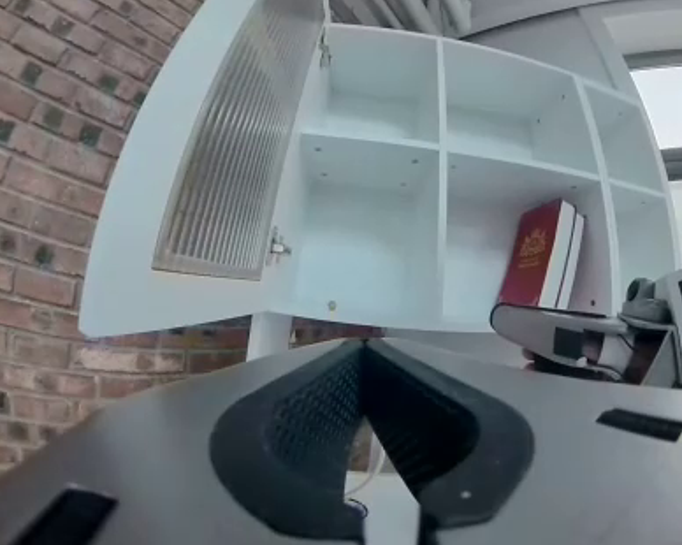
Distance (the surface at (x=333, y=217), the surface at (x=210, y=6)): 21.0 inches
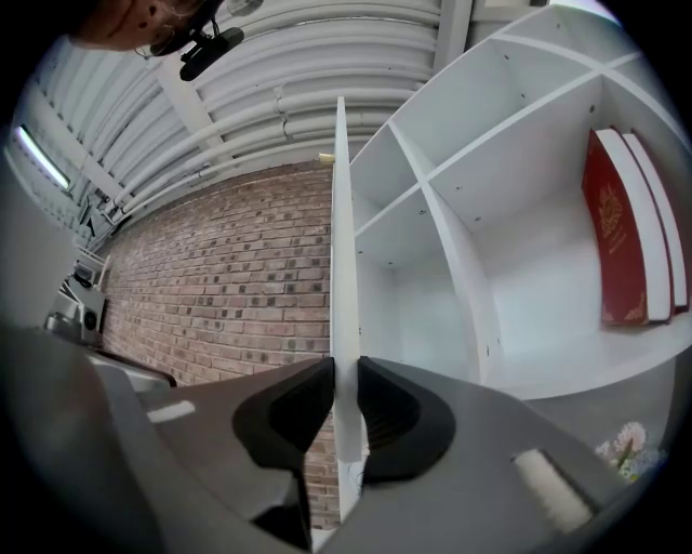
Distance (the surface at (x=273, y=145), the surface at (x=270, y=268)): 37.5 inches
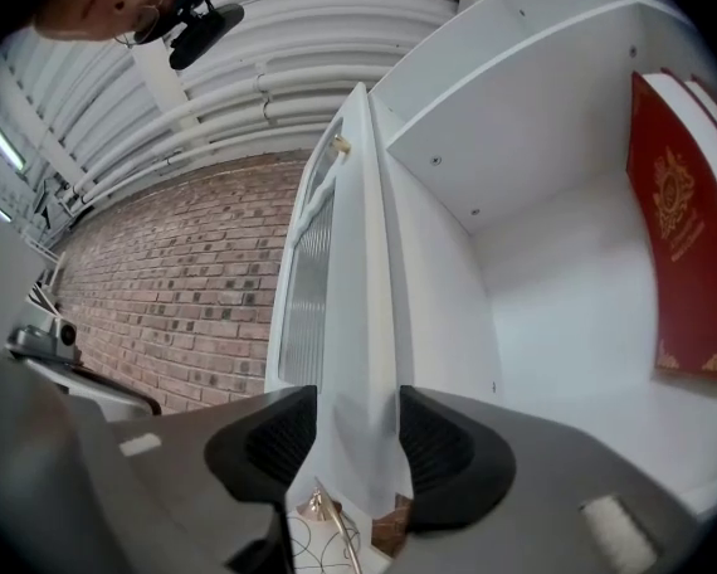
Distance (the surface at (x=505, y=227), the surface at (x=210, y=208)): 47.4 inches
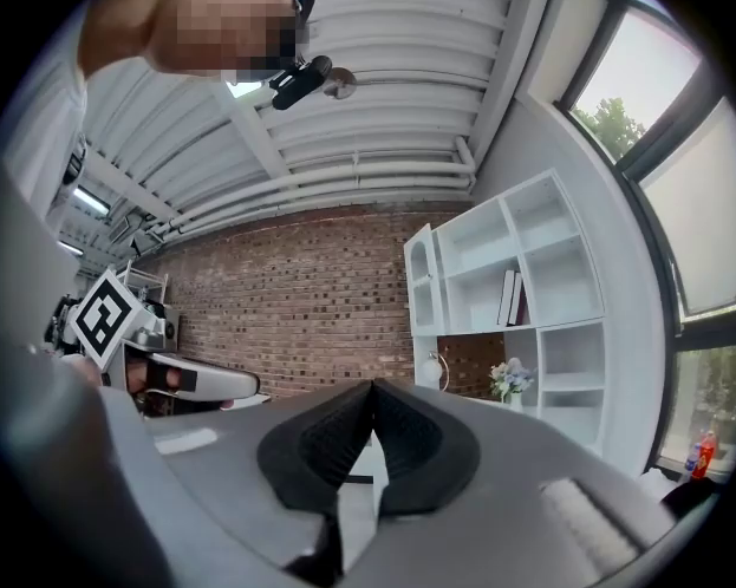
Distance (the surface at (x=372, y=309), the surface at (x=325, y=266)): 22.7 inches
